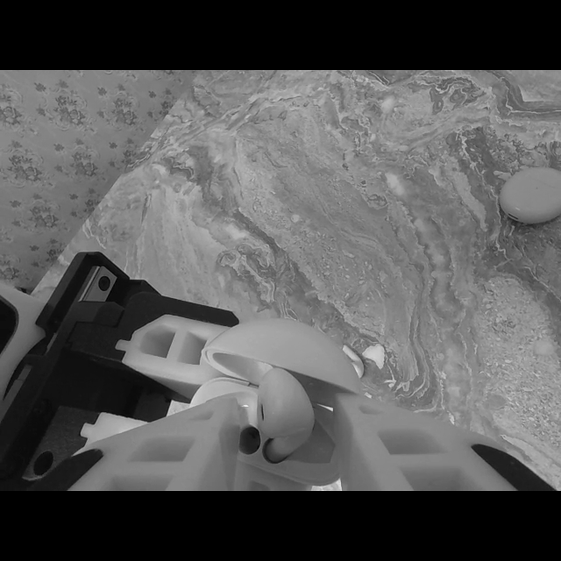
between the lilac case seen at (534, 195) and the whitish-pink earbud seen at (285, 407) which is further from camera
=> The lilac case.
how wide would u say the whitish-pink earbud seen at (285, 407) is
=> Roughly 0.5 inches.
